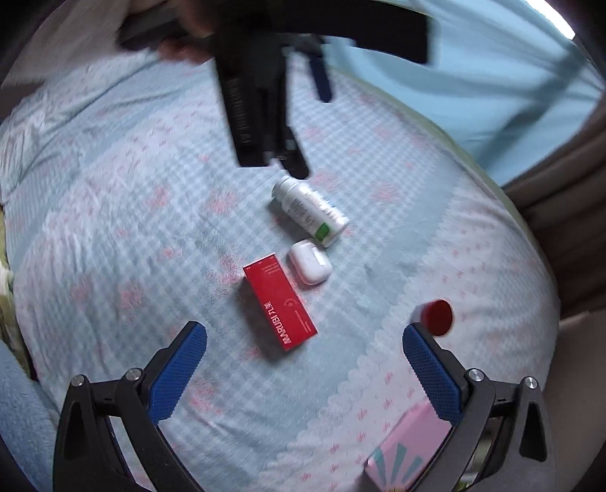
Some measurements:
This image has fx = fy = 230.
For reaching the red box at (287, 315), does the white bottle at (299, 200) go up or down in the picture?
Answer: Down
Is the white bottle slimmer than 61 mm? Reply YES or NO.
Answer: YES
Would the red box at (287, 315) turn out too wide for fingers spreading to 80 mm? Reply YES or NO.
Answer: NO
